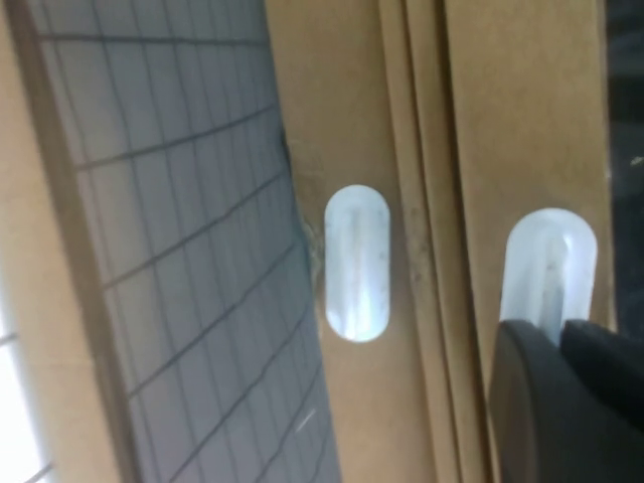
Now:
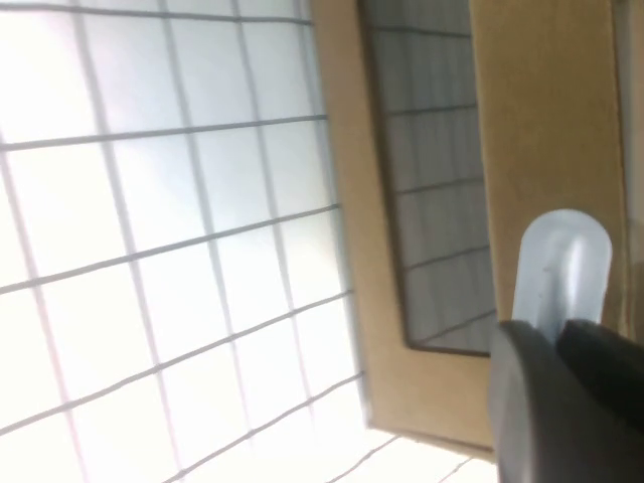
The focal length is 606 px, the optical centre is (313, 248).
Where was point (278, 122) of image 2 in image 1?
out of view
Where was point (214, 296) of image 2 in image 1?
out of view
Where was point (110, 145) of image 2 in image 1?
out of view
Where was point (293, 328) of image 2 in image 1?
out of view
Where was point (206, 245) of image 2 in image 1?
out of view
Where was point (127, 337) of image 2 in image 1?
out of view
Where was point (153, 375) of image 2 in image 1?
out of view
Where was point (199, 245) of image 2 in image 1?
out of view
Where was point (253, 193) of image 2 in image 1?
out of view
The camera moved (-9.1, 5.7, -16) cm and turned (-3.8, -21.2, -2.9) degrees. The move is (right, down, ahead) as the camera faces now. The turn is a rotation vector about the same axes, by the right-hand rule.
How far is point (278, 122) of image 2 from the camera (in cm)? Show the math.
In image 1: out of view, so can't triangulate
Estimated depth ~ 31.9 cm
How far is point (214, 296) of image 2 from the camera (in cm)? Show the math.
In image 1: out of view, so can't triangulate
Estimated depth ~ 29.1 cm
